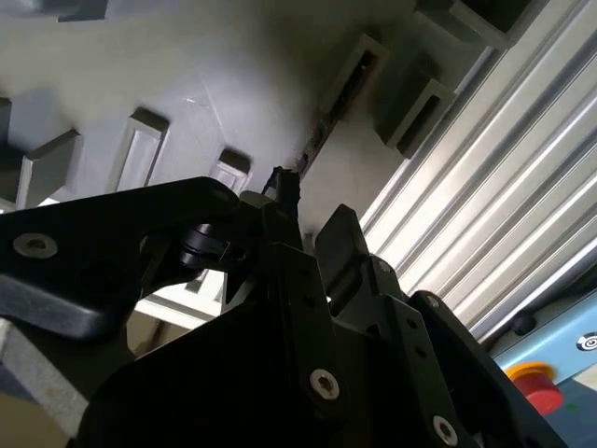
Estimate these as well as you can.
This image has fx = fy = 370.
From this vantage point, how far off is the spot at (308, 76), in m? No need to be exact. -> 0.18 meters
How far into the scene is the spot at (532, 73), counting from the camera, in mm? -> 186 millimeters
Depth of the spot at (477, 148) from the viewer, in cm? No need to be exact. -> 21 centimeters
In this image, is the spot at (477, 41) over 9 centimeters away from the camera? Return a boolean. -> True
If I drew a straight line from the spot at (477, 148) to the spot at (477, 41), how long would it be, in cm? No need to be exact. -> 6 centimeters
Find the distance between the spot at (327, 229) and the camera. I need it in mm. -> 145 millimeters
